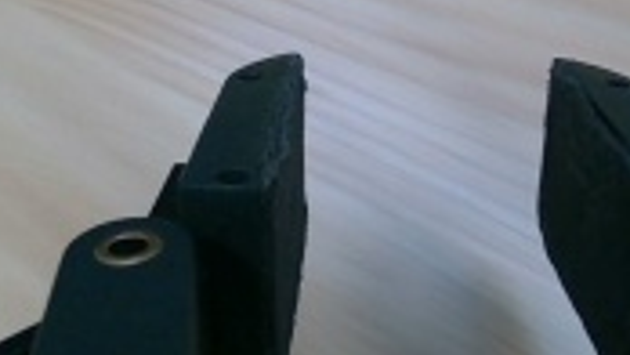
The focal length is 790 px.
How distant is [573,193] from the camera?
3.48 inches

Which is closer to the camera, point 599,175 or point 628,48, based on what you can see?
point 599,175

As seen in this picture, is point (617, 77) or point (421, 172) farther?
point (421, 172)

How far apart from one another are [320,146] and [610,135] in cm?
6.5

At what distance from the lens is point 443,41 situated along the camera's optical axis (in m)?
0.14

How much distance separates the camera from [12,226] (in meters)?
0.14

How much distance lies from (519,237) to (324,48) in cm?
5.0

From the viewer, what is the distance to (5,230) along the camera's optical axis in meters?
0.13

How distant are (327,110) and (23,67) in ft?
0.19

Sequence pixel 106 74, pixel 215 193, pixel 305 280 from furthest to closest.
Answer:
1. pixel 106 74
2. pixel 305 280
3. pixel 215 193

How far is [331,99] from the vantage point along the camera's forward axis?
141 mm

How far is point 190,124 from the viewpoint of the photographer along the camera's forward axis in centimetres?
14.1

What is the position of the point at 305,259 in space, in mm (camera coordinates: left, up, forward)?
(1, -13, 128)

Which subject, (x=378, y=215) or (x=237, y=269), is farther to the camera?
(x=378, y=215)

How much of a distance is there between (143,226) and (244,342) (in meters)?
0.01

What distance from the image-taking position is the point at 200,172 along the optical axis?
75 mm

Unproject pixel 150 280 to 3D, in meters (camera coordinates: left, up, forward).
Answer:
(0.013, -0.008, 0.067)

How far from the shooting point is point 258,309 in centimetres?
7.6

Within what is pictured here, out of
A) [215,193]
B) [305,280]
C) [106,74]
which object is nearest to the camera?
[215,193]

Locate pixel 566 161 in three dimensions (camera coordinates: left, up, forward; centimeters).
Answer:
(-2.9, 0.2, 9.1)

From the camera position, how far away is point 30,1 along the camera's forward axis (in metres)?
0.16

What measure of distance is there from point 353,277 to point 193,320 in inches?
2.59

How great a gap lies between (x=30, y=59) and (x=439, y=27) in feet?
0.25
